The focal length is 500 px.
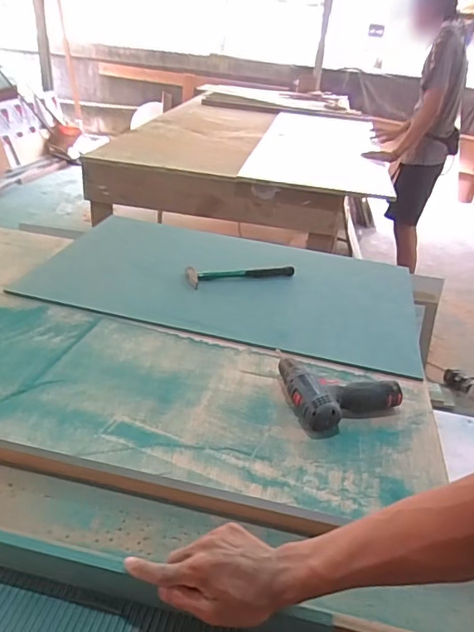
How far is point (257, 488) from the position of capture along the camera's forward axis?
2.254ft

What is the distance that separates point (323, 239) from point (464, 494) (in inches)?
68.46

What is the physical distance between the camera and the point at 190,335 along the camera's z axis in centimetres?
100.1

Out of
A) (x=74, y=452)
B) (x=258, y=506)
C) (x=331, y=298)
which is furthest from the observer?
(x=331, y=298)

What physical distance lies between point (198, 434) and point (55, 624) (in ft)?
1.088

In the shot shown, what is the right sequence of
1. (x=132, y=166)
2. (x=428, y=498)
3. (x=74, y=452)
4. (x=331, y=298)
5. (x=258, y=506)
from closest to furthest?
(x=428, y=498) → (x=258, y=506) → (x=74, y=452) → (x=331, y=298) → (x=132, y=166)

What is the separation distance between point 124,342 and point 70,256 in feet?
1.319

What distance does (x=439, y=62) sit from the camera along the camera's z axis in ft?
6.593

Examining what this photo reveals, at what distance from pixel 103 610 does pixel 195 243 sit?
3.360 ft

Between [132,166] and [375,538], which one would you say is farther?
[132,166]

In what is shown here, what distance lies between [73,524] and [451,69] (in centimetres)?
222.1

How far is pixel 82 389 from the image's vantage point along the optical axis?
84.0 centimetres

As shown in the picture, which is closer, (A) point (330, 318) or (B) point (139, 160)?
(A) point (330, 318)

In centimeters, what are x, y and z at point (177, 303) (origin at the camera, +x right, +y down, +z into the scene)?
(-13.1, -2.7, 109.7)

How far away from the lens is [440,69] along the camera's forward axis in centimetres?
204.2

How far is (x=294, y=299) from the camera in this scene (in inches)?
45.26

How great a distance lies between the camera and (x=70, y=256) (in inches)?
49.11

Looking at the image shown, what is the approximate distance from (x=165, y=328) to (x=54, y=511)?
1.563 feet

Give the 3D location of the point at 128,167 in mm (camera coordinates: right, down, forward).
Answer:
(-448, -611, 2081)

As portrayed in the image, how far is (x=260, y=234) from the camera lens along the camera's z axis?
87.14 inches

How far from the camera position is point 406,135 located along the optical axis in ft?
7.469

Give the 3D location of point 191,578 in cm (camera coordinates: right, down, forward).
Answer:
(-4.4, 25.5, 46.6)

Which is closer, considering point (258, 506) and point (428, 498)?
point (428, 498)
